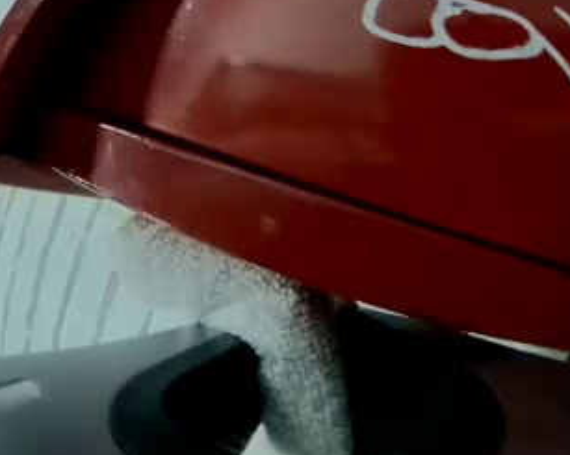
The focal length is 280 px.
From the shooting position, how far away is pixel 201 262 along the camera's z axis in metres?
0.095

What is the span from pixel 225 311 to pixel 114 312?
31.2 centimetres

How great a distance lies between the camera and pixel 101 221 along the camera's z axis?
335 millimetres

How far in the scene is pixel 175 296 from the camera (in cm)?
10.1

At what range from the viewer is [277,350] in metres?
0.087

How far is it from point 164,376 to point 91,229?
1.159 ft

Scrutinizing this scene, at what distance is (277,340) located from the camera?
8.7 cm

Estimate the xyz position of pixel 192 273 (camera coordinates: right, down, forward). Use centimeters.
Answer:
(-3.2, 1.6, 9.7)

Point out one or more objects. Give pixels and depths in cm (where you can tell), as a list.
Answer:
- cloth [281, 385]: 8.6 cm
- box [468, 77]

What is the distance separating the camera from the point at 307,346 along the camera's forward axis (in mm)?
85

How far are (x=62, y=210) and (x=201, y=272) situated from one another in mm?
382

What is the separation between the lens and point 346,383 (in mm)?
88

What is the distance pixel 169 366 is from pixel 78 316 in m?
0.378

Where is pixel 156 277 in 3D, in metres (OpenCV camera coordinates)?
(-0.046, 0.019, 0.100)

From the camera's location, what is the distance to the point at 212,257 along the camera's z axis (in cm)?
9.4
